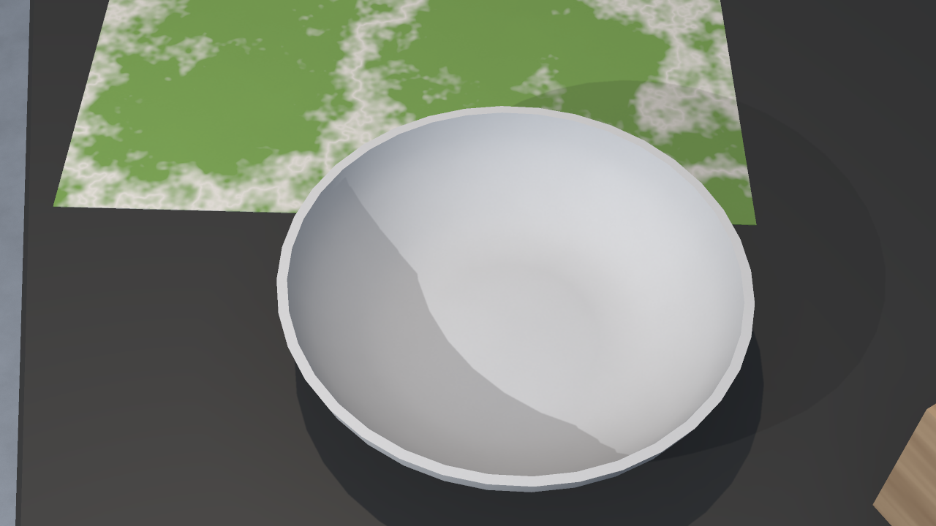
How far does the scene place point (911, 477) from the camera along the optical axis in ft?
1.17

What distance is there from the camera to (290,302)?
1.240 feet

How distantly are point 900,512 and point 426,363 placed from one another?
0.14 m

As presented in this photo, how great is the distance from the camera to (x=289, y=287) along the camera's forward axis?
38.2 cm

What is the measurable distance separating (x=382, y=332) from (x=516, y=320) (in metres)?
0.04

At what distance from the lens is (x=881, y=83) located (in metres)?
0.49

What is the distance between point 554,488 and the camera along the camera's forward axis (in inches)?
13.66

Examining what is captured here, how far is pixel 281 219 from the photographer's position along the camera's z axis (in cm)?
44.0

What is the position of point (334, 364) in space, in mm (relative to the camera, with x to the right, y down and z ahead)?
(-39, 30, 384)

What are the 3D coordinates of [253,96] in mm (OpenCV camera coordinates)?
(-77, -60, 474)

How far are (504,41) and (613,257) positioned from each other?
0.11 meters

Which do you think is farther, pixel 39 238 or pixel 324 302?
pixel 39 238

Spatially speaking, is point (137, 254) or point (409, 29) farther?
point (409, 29)

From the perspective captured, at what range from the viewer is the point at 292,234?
391 millimetres

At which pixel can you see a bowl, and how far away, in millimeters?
(515, 298), 416 millimeters

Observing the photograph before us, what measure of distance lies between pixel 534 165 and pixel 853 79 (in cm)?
13.8

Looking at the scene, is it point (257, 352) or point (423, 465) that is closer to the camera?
point (423, 465)

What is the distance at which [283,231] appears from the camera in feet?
1.43
